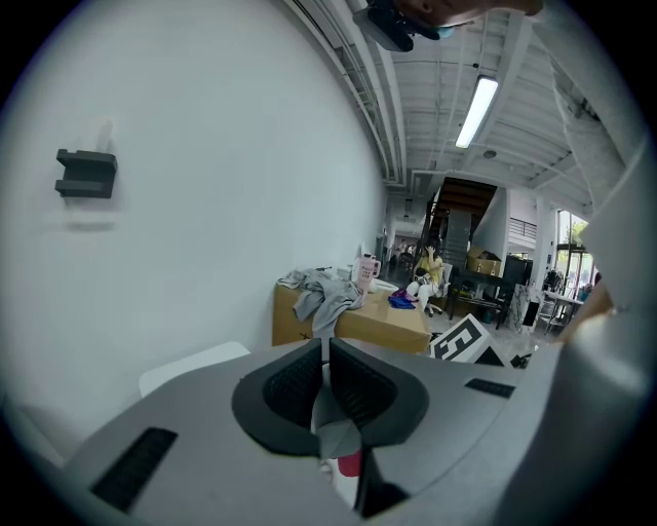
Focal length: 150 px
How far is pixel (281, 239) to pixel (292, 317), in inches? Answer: 16.3
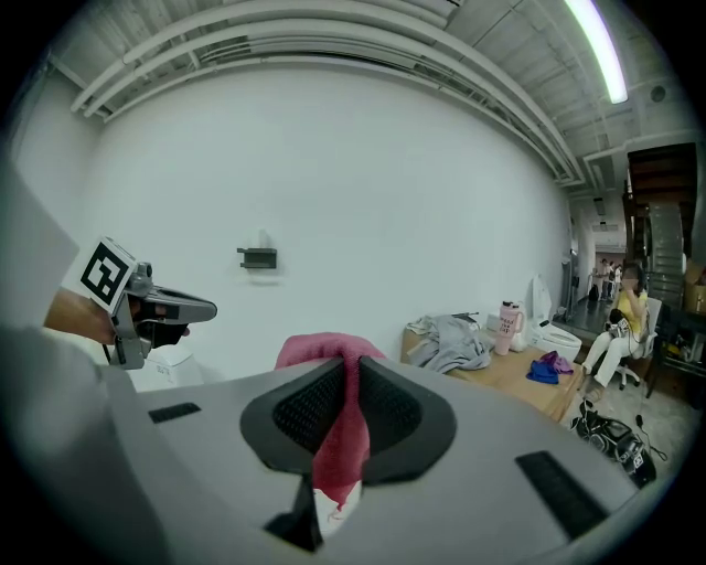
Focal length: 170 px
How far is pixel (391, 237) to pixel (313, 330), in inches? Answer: 24.2
